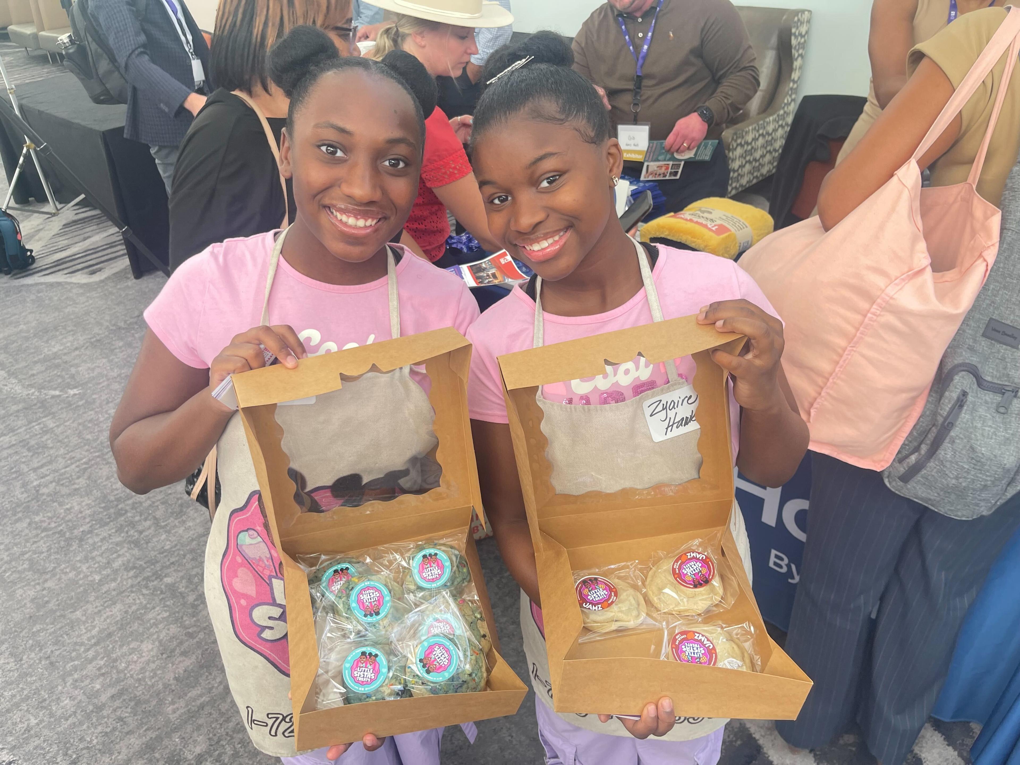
The camera's distance to the yellow packaged item seen at [713, 226] is greater than its distance to the kraft cardboard box seen at [370, 521] by 618 millimeters.
From the lens, the plastic wrapped cookie seen at [711, 646] is about 776 millimeters away.
The spot at [386, 413] sits 822 millimeters from the camera.
Of the spot at [253, 609] and the spot at [130, 41], the one nearer the lens is the spot at [253, 609].
From the plastic wrapped cookie seen at [711, 646] to the kraft cardboard box seen at [370, 521] it is 348 millimeters.
The estimated depth of the spot at [377, 474] from the camera is 837 millimeters.
